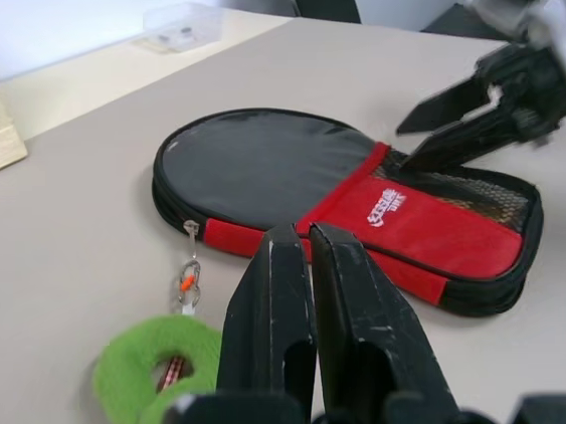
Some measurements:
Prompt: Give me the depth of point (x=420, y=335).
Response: 0.065 m

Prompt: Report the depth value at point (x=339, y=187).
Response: 0.282 m

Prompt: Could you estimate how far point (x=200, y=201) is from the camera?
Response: 0.273 m

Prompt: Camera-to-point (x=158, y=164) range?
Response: 0.312 m

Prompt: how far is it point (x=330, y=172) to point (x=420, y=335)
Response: 0.244 m

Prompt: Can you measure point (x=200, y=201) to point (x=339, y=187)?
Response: 0.097 m

